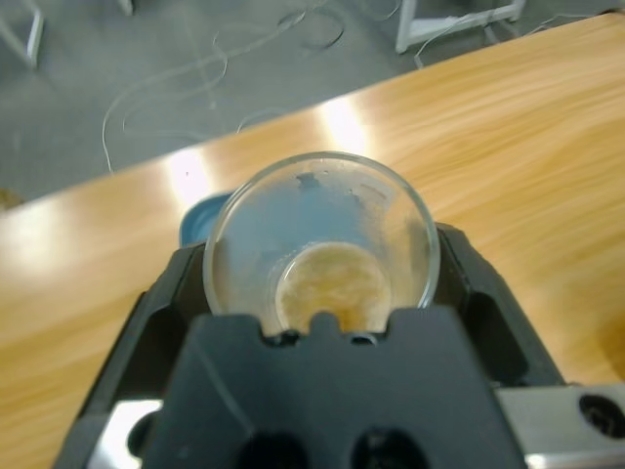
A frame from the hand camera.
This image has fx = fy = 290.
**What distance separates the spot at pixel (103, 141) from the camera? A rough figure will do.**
Approximately 146 cm

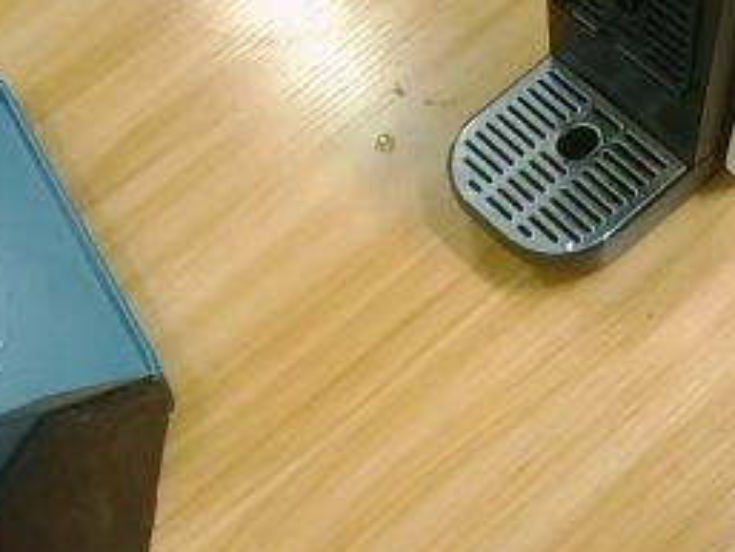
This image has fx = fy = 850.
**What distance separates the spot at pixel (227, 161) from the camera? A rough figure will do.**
Approximately 43 cm

